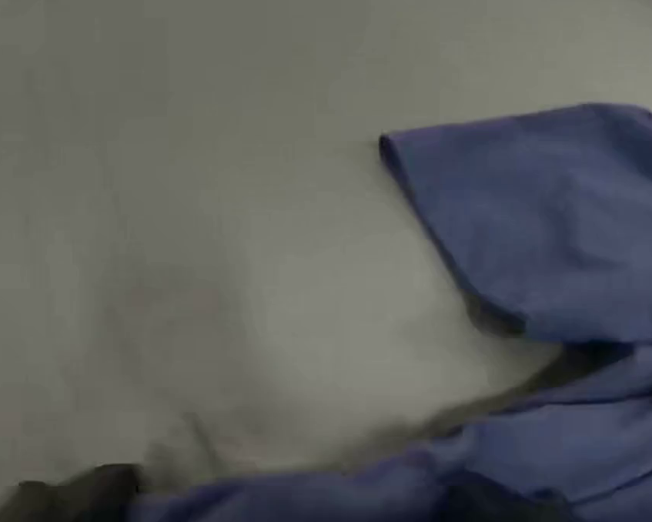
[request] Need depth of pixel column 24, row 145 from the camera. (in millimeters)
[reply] Approx. 156 mm.
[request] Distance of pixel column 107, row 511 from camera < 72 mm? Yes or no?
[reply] No.
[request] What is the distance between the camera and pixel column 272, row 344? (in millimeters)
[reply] Approx. 119 mm.
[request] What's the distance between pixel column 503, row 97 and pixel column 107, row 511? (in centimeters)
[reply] Approx. 25.9 cm.
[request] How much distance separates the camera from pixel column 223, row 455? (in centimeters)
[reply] Approx. 9.9 cm.
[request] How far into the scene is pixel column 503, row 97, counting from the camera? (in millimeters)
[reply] Approx. 224 mm.
